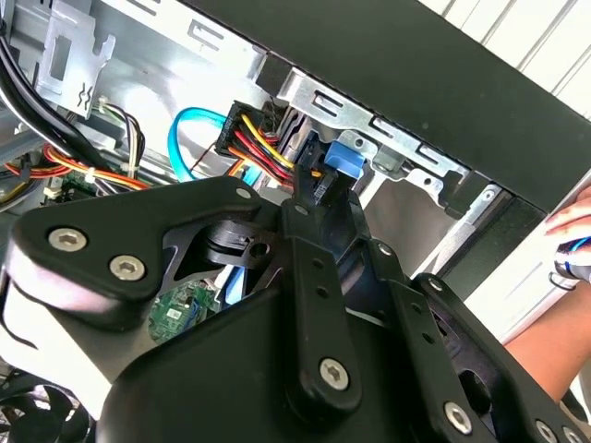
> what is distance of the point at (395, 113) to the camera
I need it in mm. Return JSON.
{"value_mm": 130}
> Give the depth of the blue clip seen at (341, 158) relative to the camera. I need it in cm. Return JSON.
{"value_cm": 15.0}
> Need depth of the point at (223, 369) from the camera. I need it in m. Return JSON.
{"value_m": 0.064}
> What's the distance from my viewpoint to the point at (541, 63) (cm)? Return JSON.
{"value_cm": 29.2}
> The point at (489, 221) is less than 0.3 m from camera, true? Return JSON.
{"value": true}
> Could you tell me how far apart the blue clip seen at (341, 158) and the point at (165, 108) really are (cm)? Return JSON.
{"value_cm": 20.3}
